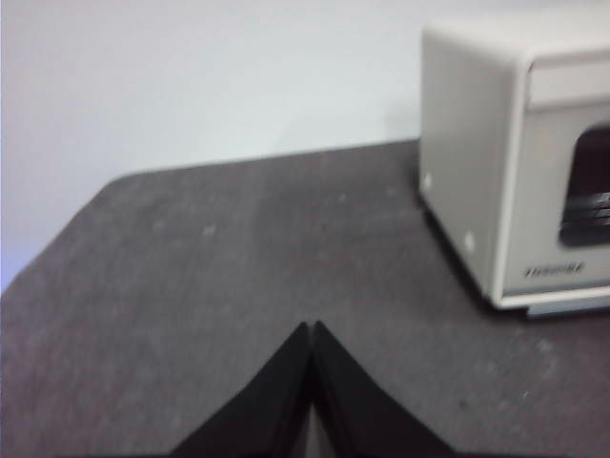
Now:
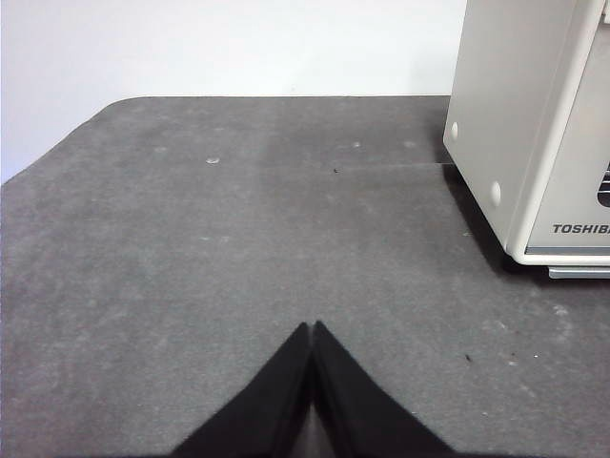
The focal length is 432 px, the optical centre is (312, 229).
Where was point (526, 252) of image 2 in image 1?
[503, 296]
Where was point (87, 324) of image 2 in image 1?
[106, 411]
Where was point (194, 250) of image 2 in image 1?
[199, 323]
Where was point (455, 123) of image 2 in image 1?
[428, 173]
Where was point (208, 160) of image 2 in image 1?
[204, 230]
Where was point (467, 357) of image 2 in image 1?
[461, 403]
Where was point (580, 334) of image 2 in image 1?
[564, 367]
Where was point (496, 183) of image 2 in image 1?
[469, 232]
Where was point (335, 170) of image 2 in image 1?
[323, 226]
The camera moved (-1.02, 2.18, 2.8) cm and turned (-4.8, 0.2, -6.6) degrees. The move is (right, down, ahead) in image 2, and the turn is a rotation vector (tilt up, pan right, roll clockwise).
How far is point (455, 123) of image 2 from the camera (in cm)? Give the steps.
Match in image 1: (428, 173)
Lens distortion: small
With the camera's turn undone = (428, 173) rotated by (4.8, -0.2, 6.6) degrees = (436, 150)
Shift in y = 150 - 123 = 27 px
Pixels from centre = 150 - 229 = -79 px
Depth = (focal length * move down - pixels from centre * move ahead) / shift = (432 * 2.18 - (-79) * 2.8) / 27 = (941.76 - (-221.2)) / 27 = 1162.96 / 27 = 43.1 cm
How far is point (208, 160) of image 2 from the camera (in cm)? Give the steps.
Match in image 1: (204, 230)
Lens distortion: small
With the camera's turn undone = (204, 230) rotated by (4.8, -0.2, 6.6) degrees = (205, 181)
Shift in y = 181 - 160 = 21 px
Pixels from centre = 181 - 229 = -48 px
Depth = (focal length * move down - pixels from centre * move ahead) / shift = (432 * 2.18 - (-48) * 2.8) / 21 = (941.76 - (-134.4)) / 21 = 1076.16 / 21 = 51.2 cm
